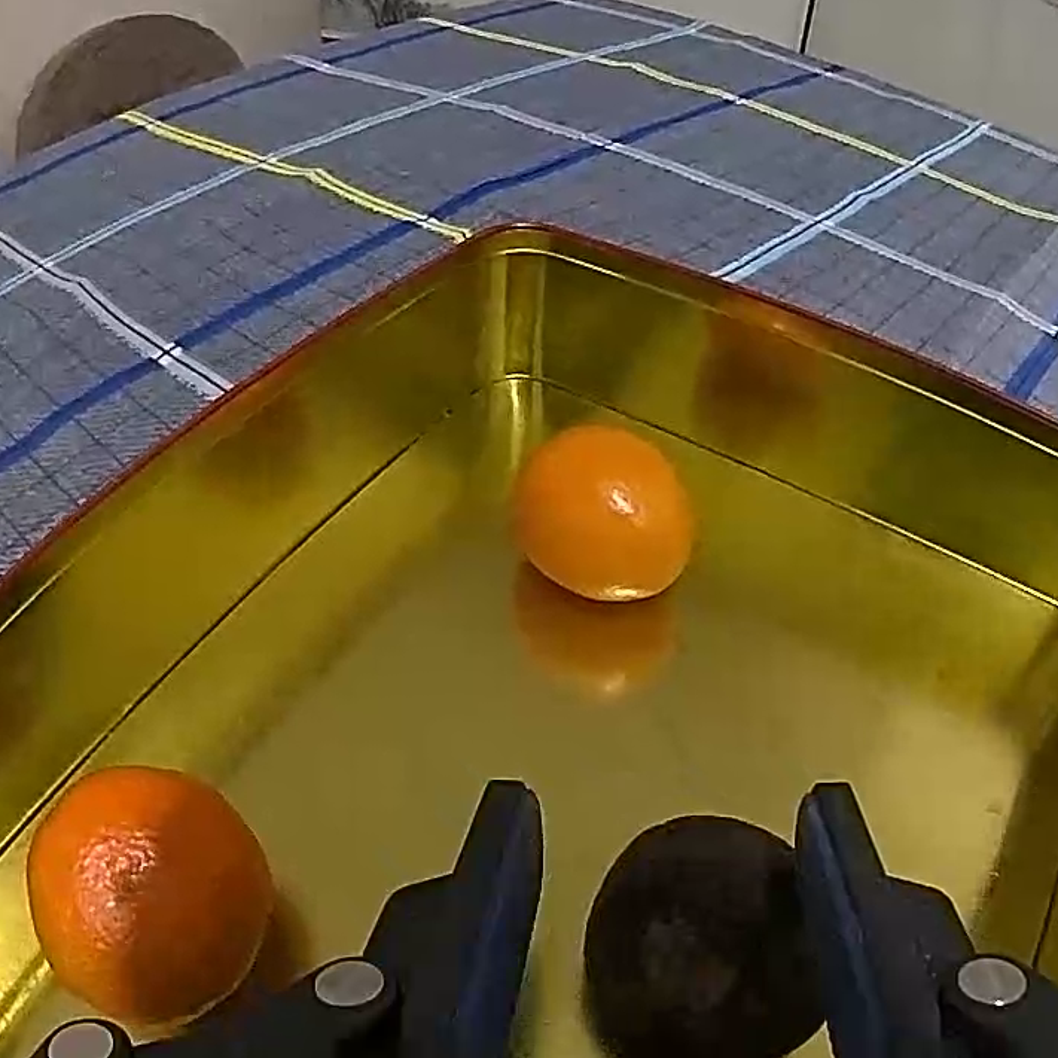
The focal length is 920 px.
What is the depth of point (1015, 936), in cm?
15.4
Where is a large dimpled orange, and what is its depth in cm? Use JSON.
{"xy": [149, 892], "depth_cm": 11.0}
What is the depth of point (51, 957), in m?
0.106
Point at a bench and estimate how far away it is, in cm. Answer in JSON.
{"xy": [823, 159], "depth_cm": 39.7}
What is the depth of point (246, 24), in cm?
137.6
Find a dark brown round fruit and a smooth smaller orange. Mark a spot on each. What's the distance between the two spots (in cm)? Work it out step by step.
Dark brown round fruit: at (697, 956), depth ≈ 11.6 cm
Smooth smaller orange: at (603, 509), depth ≈ 18.0 cm
Offset in the image plane ≈ 6.6 cm
Depth offset = 18.0 - 11.6 = 6.4 cm
Total distance = √(offset in the image plane² + depth offset²) = √(6.6² + 6.4²) = 9.2 cm
